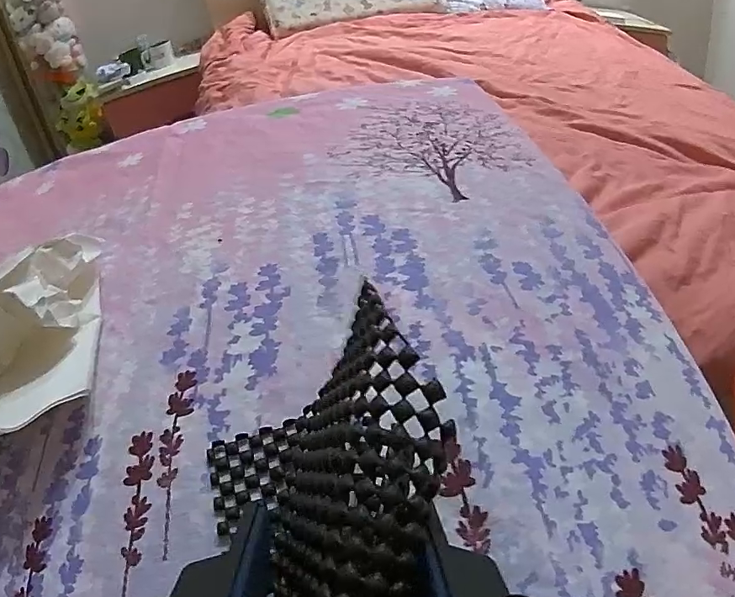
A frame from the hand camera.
The distance from the camera to the coral quilt at (593, 119) is 0.926 metres.
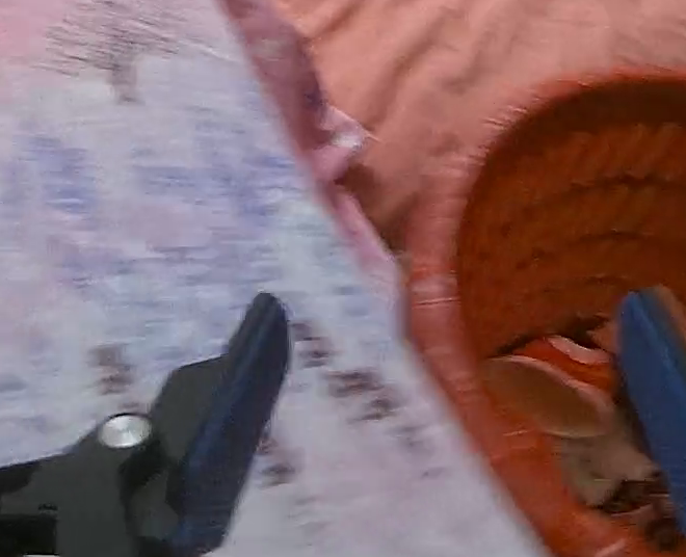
The distance from the camera to the surface at (333, 396) is 0.196 metres.
